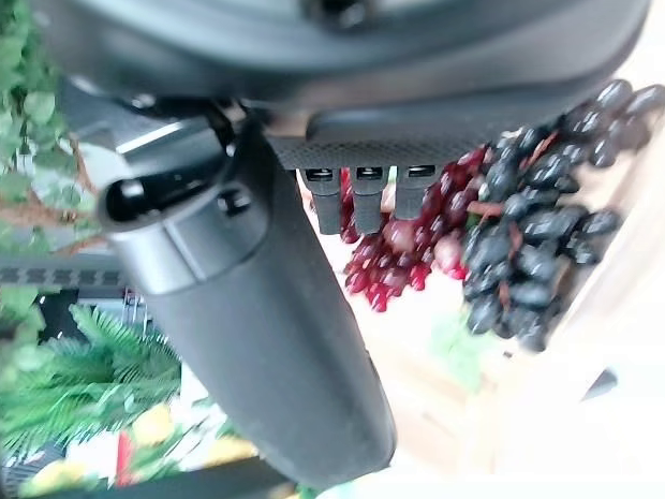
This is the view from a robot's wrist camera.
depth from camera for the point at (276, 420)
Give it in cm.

7.4 cm

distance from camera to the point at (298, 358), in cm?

6.8 cm

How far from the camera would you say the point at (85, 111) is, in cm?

5.1 cm

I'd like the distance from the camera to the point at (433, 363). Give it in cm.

32.7 cm

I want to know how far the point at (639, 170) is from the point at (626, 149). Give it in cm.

1.6 cm

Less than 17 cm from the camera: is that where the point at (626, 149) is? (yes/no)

no

